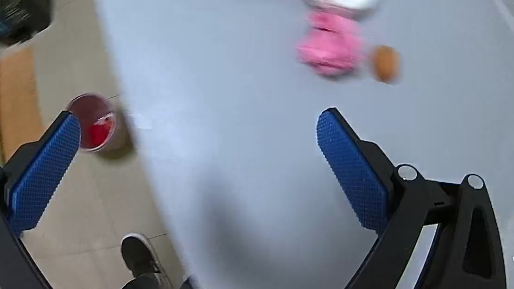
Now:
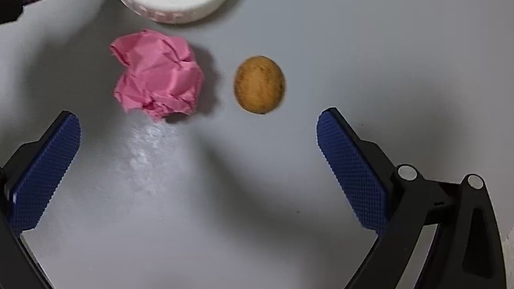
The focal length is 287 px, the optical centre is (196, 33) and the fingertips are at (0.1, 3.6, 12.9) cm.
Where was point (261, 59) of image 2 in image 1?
[391, 49]
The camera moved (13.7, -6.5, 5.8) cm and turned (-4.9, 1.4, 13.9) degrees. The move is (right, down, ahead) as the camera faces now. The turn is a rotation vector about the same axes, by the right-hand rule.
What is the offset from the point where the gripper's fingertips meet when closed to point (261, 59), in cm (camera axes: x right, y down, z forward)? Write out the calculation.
Match in image 1: (391, 49)
Lens distortion: too large to triangulate
Depth ≈ 17.8 cm
Right of the camera = (x - centre x) · depth / focal length = (261 - 196) · 17.8 / 287 = 4.0 cm
Down from the camera = (y - centre y) · depth / focal length = (59 - 33) · 17.8 / 287 = 1.6 cm
From the fingertips = (right, down, depth) - fingertips = (4.0, 1.6, 17.8) - (0.1, 3.6, 12.9) = (3.9, -2.0, 4.9) cm
If I closed now, would that point be between the fingertips? no
